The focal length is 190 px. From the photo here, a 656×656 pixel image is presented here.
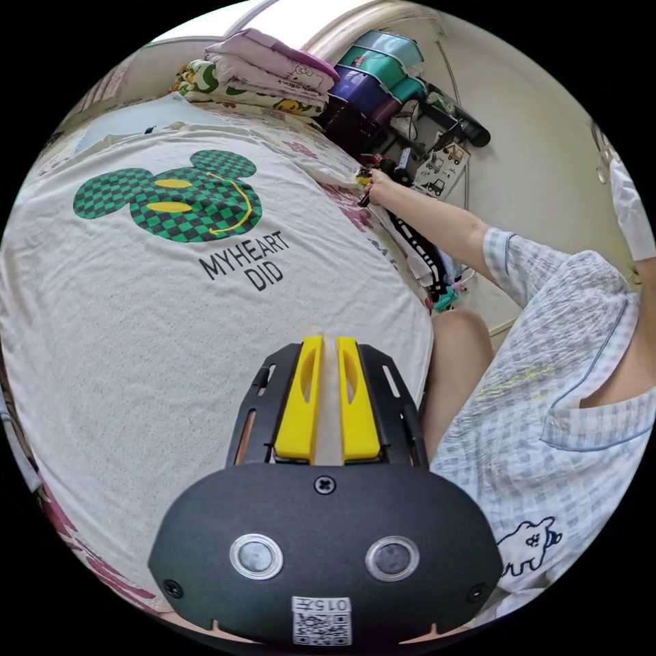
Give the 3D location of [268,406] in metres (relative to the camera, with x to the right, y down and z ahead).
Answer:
(-0.026, 0.031, 0.076)

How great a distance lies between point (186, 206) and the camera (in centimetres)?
17.7

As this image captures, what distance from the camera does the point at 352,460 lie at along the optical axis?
0.199ft

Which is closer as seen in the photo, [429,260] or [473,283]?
[429,260]

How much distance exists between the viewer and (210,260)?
176 millimetres

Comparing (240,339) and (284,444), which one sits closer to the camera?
(284,444)

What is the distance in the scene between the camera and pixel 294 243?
0.862 feet

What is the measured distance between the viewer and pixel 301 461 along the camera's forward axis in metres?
0.06

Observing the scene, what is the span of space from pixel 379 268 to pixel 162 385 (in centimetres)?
40.1

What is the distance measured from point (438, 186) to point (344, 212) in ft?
6.95

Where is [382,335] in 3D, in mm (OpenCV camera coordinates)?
(83, 2, 293)

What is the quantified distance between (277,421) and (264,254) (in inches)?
8.24

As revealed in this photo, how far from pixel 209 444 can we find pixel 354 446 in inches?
4.89

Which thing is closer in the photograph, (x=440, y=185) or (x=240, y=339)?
(x=240, y=339)

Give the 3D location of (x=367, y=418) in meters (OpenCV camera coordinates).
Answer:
(0.016, 0.034, 0.073)

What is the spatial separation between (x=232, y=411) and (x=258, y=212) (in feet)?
0.88

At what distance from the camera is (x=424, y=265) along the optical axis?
1.813 feet

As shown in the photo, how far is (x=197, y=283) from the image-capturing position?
16.0cm

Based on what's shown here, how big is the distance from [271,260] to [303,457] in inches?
8.75

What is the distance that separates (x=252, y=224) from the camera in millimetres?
229

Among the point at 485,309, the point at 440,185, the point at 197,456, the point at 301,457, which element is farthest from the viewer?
the point at 485,309

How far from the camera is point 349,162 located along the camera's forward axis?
842 mm

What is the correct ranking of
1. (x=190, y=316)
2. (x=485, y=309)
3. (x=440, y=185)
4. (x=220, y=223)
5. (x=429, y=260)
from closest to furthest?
(x=190, y=316)
(x=220, y=223)
(x=429, y=260)
(x=440, y=185)
(x=485, y=309)
